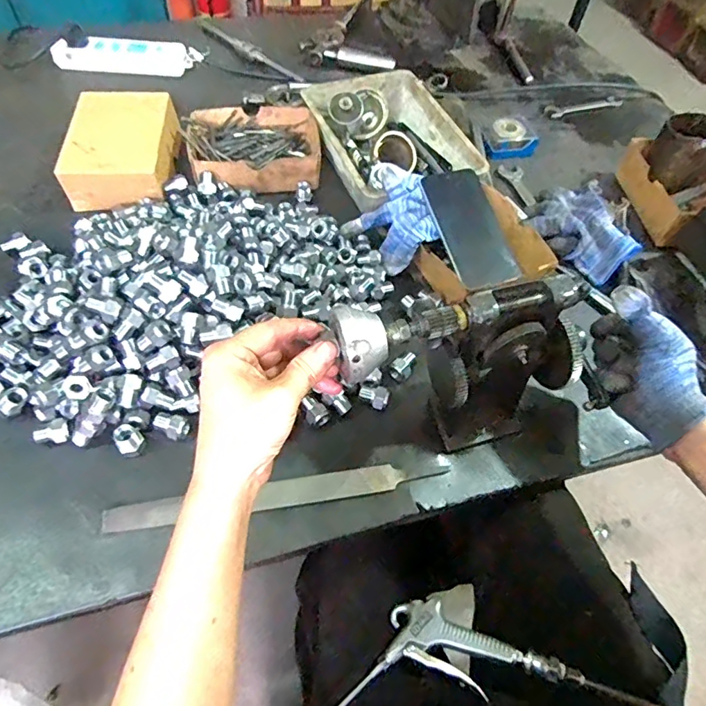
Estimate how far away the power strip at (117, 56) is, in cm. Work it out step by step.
Endpoints: (49, 51), (201, 61)
Real size: about 24.8 cm
Size in pixels = sqrt((201 - 49)^2 + (61 - 51)^2) = 152 px
Focal length: about 490 px
Depth = focal length * real size / size in pixels = 490 * 24.8 / 152 = 79.9 cm
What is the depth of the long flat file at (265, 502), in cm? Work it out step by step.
Endpoints: (100, 522), (451, 467)
Real size: about 31.3 cm
Size in pixels = sqrt((451 - 100)^2 + (522 - 467)^2) = 355 px
Depth = focal length * real size / size in pixels = 490 * 31.3 / 355 = 43.2 cm
